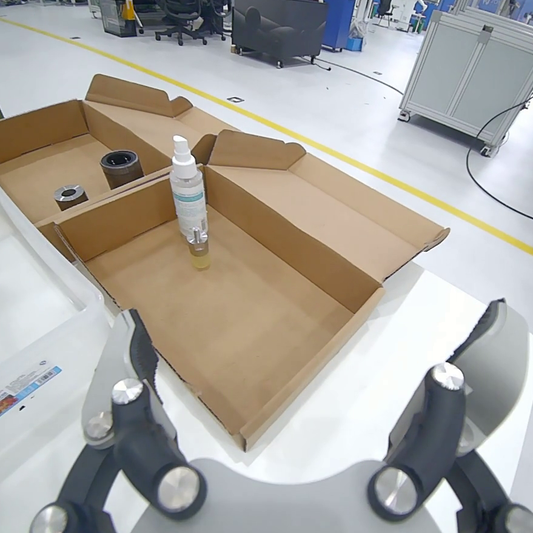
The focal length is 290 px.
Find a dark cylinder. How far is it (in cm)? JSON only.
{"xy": [119, 166], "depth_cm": 39.7}
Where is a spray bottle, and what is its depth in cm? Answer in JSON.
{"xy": [188, 189], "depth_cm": 36.1}
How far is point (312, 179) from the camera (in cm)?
57.5
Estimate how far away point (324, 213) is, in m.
0.453
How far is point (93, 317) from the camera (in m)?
0.245
